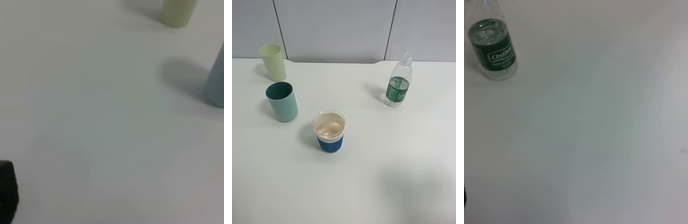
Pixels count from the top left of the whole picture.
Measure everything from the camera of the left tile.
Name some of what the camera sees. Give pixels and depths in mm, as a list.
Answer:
- tumbler [178,11]: 456 mm

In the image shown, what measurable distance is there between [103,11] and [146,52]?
5.18 inches

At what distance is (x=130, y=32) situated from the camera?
0.474 meters

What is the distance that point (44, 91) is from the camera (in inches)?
15.10

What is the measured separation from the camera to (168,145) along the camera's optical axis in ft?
1.101

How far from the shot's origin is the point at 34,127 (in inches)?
13.61

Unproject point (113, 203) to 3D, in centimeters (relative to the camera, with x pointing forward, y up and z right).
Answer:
(29.0, -9.3, 0.1)

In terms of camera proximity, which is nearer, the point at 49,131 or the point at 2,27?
the point at 49,131

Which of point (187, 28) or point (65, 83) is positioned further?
point (187, 28)

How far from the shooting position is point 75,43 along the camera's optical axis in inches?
17.72

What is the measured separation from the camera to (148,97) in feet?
1.256

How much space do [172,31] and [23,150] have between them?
31.3 centimetres

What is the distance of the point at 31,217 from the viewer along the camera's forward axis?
0.913ft

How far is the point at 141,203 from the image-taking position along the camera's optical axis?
0.954 ft

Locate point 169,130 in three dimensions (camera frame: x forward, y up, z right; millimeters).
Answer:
(349, -23, 70)

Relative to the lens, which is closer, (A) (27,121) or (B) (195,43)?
(A) (27,121)

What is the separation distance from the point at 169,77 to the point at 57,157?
0.644ft

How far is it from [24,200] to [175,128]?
0.625ft
